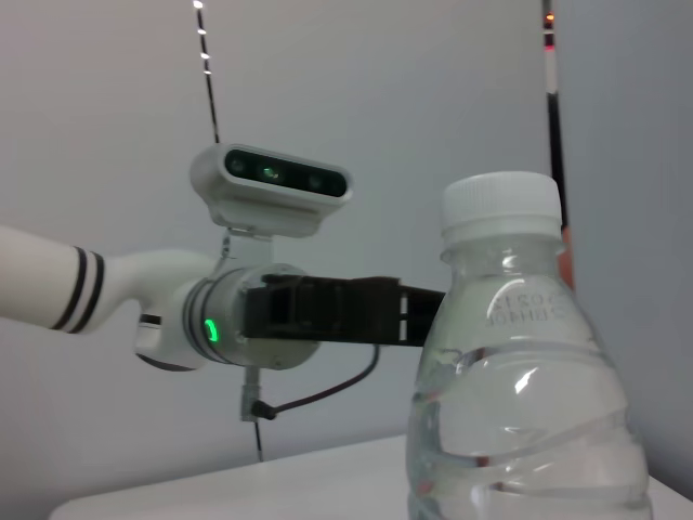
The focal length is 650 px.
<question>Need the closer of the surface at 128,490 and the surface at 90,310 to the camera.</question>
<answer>The surface at 90,310.</answer>
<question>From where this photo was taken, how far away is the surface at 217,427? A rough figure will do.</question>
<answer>Approx. 78 centimeters.</answer>
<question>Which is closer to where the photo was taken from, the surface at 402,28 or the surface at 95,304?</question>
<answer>The surface at 95,304.</answer>
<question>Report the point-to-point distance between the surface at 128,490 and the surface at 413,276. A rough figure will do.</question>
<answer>Approx. 41 centimeters.</answer>
